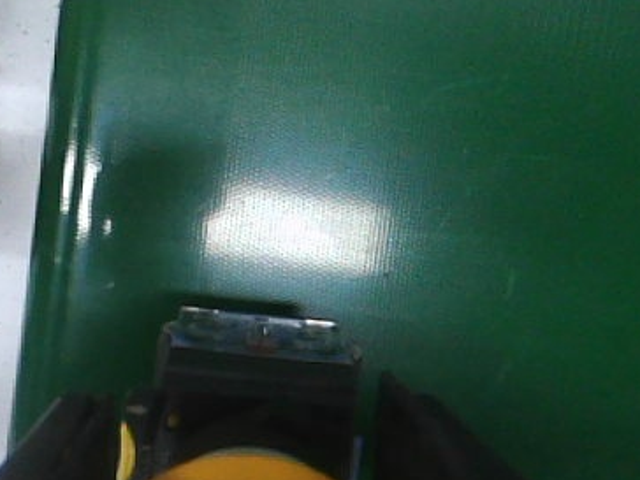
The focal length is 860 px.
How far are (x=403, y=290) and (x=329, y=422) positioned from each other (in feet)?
0.22

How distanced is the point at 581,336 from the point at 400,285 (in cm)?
4.5

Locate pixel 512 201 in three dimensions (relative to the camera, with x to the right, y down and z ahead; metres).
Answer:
(0.044, -0.009, 0.203)

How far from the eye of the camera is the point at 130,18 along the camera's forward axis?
0.607 feet

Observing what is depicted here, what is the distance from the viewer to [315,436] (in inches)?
5.39

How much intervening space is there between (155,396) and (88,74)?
0.263 feet

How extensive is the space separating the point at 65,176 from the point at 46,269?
0.069ft

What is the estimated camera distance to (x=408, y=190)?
0.20 metres

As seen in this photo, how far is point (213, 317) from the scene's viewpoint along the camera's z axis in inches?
6.31

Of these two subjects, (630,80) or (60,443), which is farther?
(630,80)

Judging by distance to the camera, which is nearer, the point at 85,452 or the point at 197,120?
the point at 85,452

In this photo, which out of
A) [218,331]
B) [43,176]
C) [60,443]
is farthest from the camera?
[43,176]

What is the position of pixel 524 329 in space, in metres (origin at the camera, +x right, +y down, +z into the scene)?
(0.047, 0.021, 0.205)

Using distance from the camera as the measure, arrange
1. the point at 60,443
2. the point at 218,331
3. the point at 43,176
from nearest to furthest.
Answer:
the point at 60,443, the point at 218,331, the point at 43,176

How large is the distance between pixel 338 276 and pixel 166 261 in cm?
3.9

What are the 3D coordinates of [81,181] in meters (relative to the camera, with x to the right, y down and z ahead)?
(-0.052, -0.013, 0.186)

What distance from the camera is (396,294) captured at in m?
0.20

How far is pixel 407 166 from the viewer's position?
7.80 inches

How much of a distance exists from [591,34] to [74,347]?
136 millimetres

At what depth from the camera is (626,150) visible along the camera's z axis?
0.21 m

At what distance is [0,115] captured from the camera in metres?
0.25

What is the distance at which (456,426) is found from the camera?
0.377 ft

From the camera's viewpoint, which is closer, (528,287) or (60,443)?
(60,443)
